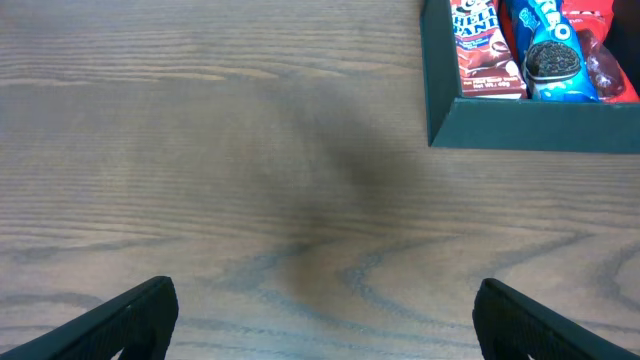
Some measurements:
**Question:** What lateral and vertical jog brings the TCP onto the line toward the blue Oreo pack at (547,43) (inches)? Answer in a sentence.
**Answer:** The in-plane displacement between the gripper axis and the blue Oreo pack at (547,43) amounts to 7.4 inches to the right and 2.2 inches up.

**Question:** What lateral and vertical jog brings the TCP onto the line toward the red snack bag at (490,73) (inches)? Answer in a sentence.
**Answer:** The in-plane displacement between the gripper axis and the red snack bag at (490,73) amounts to 5.9 inches to the right and 1.2 inches up.

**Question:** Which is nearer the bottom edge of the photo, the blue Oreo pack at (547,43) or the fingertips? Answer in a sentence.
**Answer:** The fingertips are closer to the bottom edge than the blue Oreo pack at (547,43).

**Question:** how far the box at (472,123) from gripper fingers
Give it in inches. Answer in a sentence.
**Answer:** Measured at the fingertips, my distance to the box at (472,123) is 9.5 inches.

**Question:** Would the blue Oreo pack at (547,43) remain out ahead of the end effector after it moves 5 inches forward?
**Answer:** yes

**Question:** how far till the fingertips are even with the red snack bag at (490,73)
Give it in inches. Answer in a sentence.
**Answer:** The approach-axis offset between the TCP and the red snack bag at (490,73) is 9.0 inches.

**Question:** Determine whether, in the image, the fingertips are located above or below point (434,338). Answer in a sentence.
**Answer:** The fingertips appear above point (434,338) in the image.

